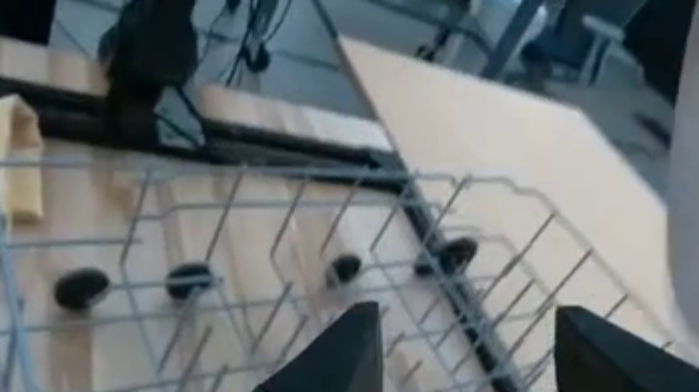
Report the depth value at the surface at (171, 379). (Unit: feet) 1.8 ft
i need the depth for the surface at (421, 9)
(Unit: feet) 11.2 ft
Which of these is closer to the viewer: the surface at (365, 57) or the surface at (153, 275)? the surface at (153, 275)
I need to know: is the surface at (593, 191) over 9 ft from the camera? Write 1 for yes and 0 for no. 0
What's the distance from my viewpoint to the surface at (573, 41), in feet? 11.5 ft
